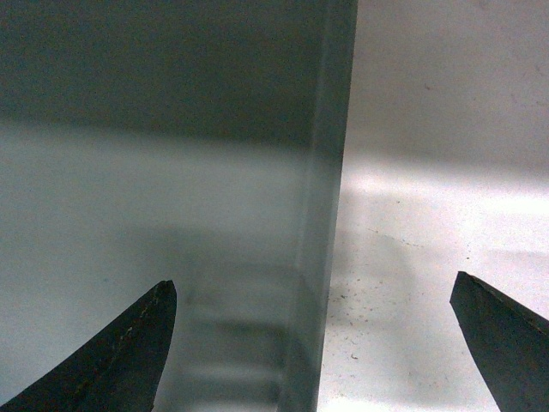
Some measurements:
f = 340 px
What depth does the camera see the shelf near 429,214 at?
Answer: The depth is 119 mm.
Give me the range from the camera to the tray near 155,172.
Answer: 116 mm, roughly.
how far apart the shelf near 429,214 and the tray near 155,172
Answer: Around 95 mm, point to point.
So is point 246,253 further from the camera than 190 mm, would you say? Write 1 for yes and 0 for no.
Answer: 0
What's the depth of point 72,256 in this frame?
Answer: Point 72,256 sits about 115 mm away.
the depth at point 381,190?
Answer: I'd estimate 123 mm.
How much distance lies between point 381,190 and point 282,297, point to point?
Answer: Looks like 51 mm.
